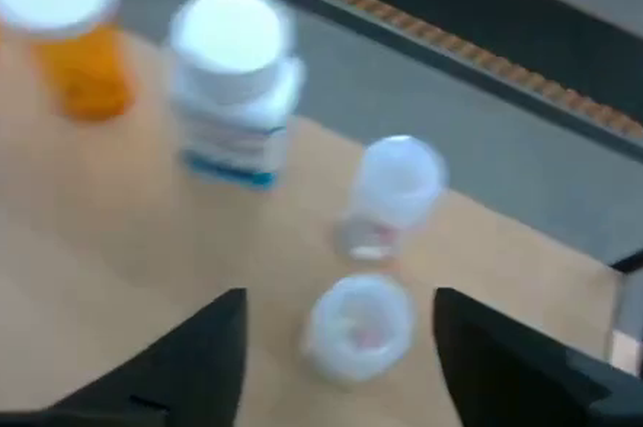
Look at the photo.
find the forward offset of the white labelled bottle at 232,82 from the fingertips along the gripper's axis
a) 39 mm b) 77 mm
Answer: b
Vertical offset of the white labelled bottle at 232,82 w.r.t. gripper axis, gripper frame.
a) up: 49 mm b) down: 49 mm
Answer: a
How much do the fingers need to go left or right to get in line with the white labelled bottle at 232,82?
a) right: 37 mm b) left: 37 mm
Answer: b
